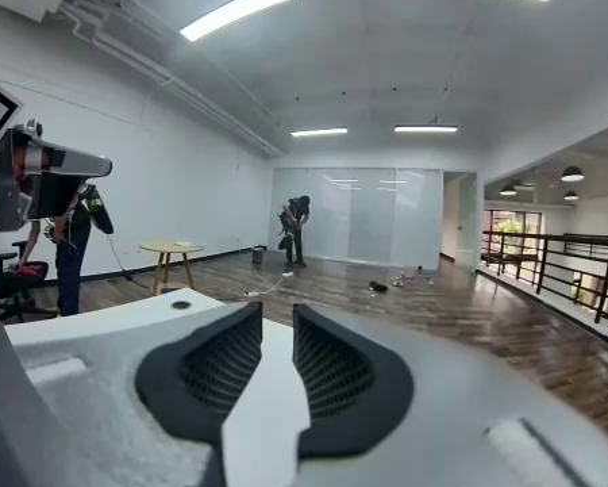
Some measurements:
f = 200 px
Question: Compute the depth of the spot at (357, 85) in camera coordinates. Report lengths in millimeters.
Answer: 3076 millimeters, roughly.

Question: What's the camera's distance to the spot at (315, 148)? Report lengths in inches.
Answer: I'd estimate 183.6 inches.

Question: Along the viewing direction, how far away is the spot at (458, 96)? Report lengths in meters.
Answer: Close to 2.822 meters.

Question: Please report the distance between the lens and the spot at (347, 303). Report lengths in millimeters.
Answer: 2454 millimeters.

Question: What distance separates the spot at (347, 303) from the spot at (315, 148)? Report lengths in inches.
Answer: Best guess: 147.2 inches.

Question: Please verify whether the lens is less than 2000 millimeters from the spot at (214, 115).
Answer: no

